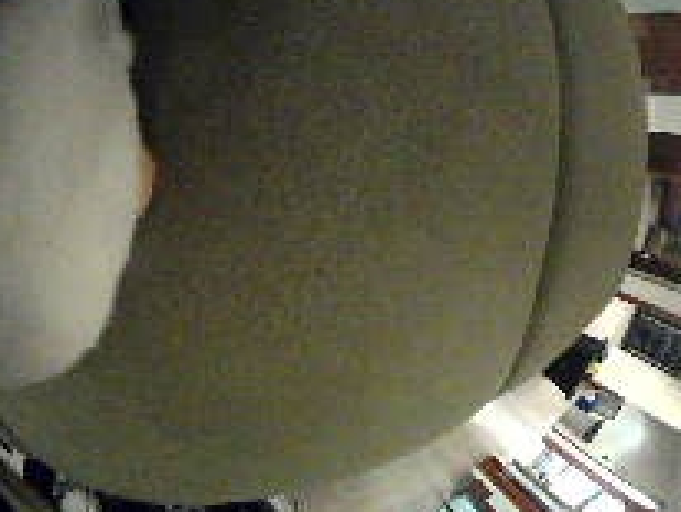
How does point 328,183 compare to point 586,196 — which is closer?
point 328,183

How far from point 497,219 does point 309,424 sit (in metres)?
0.165

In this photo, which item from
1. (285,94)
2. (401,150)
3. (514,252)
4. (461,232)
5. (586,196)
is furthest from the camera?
(586,196)

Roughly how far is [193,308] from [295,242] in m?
0.049

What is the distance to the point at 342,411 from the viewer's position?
0.136 metres

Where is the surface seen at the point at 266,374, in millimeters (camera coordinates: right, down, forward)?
(-36, 56, 110)

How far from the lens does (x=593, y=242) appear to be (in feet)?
0.668

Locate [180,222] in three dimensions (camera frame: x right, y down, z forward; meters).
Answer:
(-0.057, -0.011, 0.079)

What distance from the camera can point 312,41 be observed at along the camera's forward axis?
70 millimetres

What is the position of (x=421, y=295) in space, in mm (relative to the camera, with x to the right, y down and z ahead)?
(42, 21, 125)

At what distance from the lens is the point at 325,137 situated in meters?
0.085

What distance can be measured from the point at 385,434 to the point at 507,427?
2.327 metres

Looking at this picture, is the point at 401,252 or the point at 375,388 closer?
the point at 401,252

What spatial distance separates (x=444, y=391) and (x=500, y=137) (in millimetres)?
182

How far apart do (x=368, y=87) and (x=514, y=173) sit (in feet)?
0.338

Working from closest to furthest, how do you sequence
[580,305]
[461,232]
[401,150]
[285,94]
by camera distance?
1. [285,94]
2. [401,150]
3. [461,232]
4. [580,305]

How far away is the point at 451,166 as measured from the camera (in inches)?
4.16

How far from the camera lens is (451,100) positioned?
9.4 centimetres

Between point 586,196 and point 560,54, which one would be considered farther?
point 586,196

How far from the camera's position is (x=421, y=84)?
88mm

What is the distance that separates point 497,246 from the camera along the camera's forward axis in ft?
0.441

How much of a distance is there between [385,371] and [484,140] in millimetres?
140

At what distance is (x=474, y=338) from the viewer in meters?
0.157
